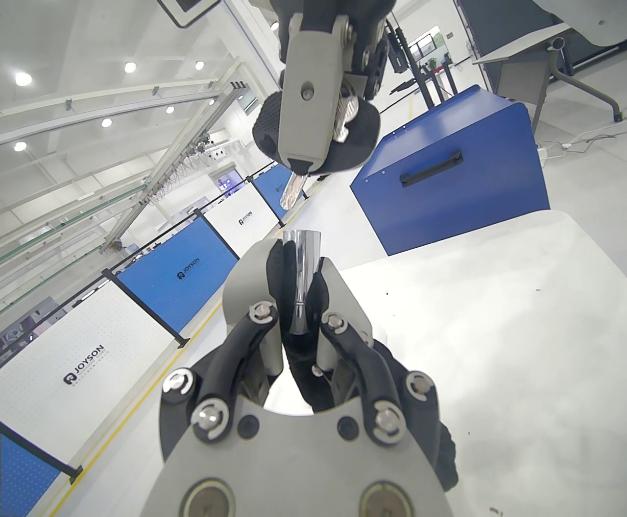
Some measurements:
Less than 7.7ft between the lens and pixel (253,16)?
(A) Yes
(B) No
(B)

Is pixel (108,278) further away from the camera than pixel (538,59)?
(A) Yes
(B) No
(A)

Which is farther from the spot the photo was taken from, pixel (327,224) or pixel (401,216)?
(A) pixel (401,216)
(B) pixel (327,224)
(B)

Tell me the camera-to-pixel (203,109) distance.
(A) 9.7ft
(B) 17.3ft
(B)

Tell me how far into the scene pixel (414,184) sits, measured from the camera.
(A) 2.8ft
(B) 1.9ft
(B)

